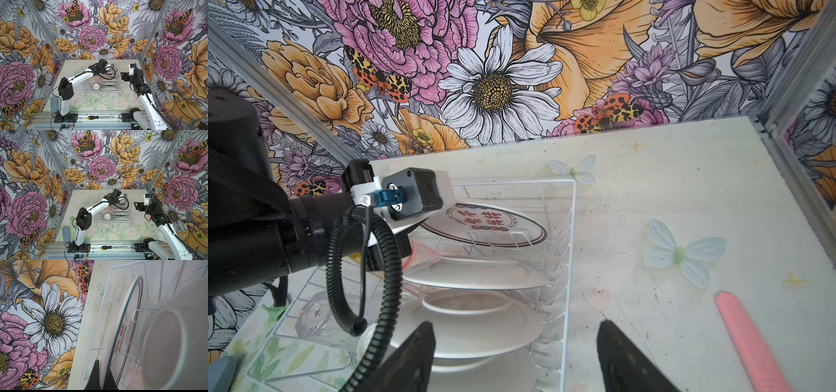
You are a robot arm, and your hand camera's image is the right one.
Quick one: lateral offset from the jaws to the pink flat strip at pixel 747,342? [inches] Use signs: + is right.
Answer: +10.8
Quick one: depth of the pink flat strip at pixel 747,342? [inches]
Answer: 10.1
